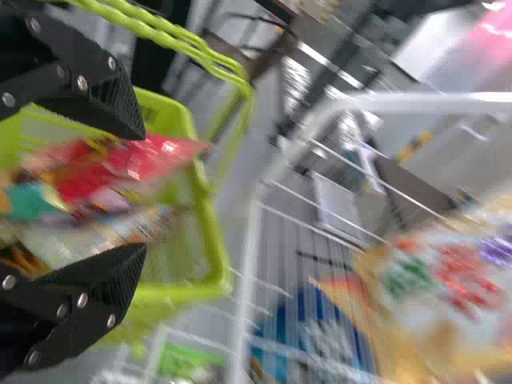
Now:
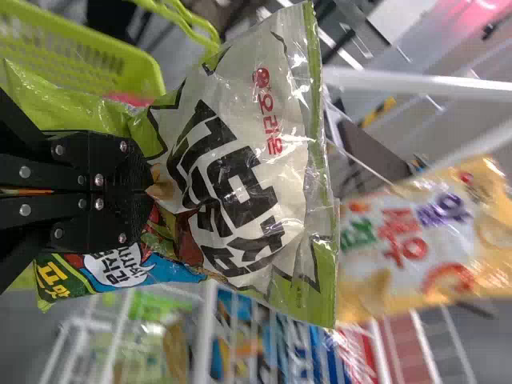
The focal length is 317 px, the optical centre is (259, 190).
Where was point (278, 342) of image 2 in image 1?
out of view
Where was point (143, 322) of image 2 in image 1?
[171, 379]
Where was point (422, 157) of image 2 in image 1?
[465, 189]
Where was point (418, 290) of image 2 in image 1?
[492, 344]
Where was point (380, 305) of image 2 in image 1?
[445, 363]
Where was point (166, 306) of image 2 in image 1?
[196, 359]
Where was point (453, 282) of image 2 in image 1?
out of view
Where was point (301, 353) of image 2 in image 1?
out of view
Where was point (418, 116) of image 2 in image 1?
[457, 148]
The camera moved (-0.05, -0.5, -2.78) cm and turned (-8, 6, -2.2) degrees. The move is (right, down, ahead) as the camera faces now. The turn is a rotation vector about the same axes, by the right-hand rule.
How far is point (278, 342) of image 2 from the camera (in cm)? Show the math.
Same point in image 1: out of view, so can't triangulate
Depth ≈ 39.4 cm
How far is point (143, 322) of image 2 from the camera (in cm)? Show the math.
Same point in image 1: (171, 379)
Lens distortion: small
Corrected for the turn = (171, 379) rotated by (8, -6, 2.2) degrees = (135, 325)
Shift in x = 135 − 143 = -8 px, too small to triangulate
Depth ≈ 70.6 cm
